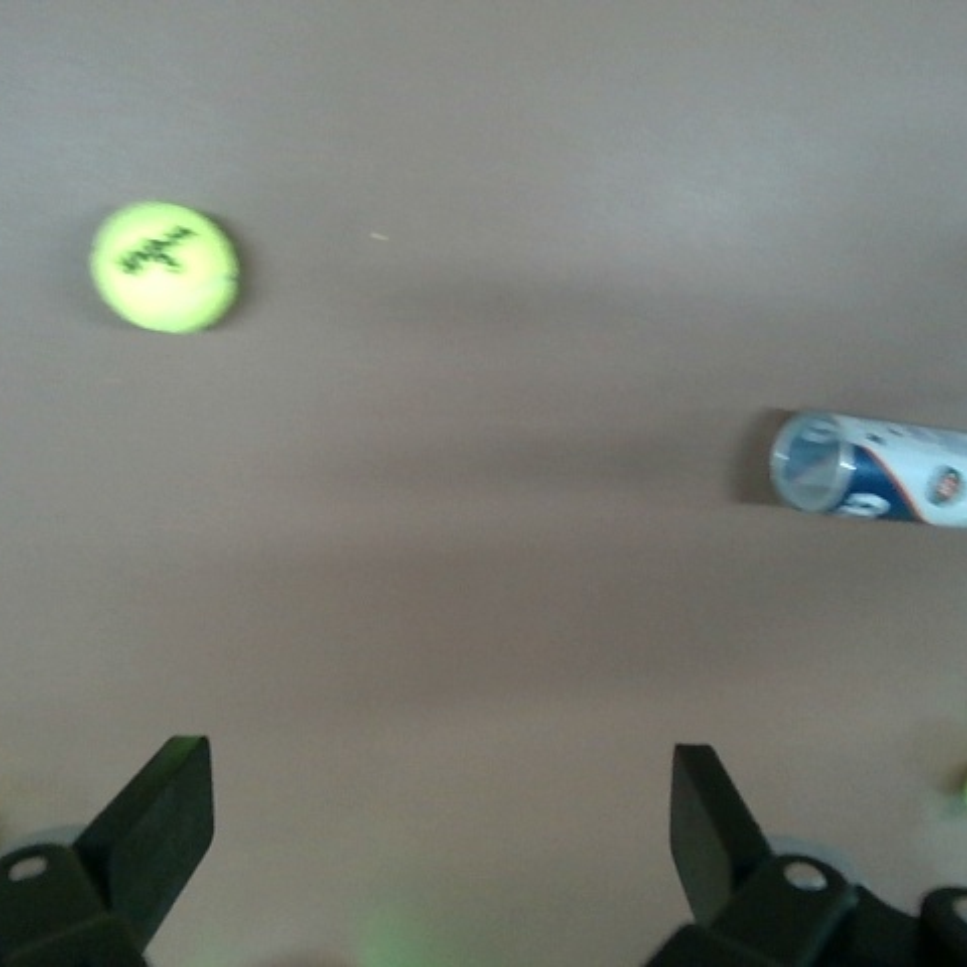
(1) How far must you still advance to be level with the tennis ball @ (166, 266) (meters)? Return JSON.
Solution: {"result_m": 0.251}
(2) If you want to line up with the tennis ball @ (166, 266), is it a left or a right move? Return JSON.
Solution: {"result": "left"}
